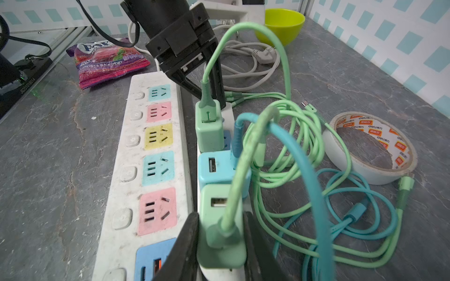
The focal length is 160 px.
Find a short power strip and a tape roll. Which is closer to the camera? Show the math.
Short power strip: pixel (149, 206), depth ≈ 14.9 cm
Tape roll: pixel (364, 122), depth ≈ 22.2 cm
Comparison: 14.9 < 22.2
Answer: short power strip
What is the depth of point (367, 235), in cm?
15.3
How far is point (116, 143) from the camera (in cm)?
23.1
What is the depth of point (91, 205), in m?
0.18
